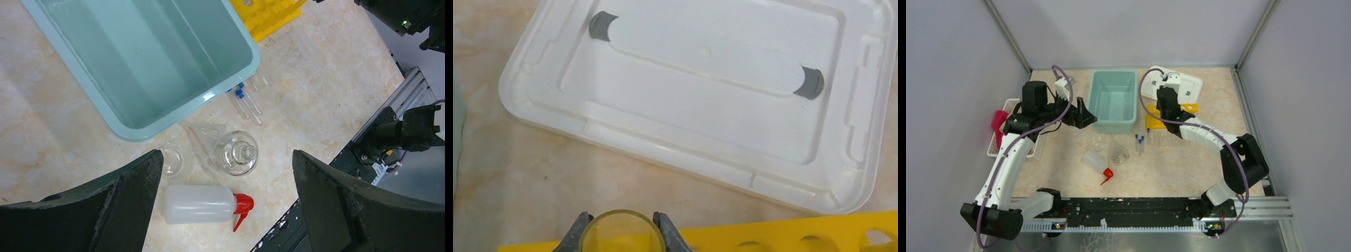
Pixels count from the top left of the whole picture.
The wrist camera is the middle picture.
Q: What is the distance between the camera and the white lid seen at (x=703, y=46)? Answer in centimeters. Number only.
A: 36.3
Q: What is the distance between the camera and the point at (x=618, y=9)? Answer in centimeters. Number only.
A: 37.7
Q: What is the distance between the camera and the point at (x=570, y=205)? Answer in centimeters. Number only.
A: 30.3
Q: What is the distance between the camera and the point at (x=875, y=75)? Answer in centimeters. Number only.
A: 34.9
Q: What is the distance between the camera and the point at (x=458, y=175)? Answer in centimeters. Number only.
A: 30.8
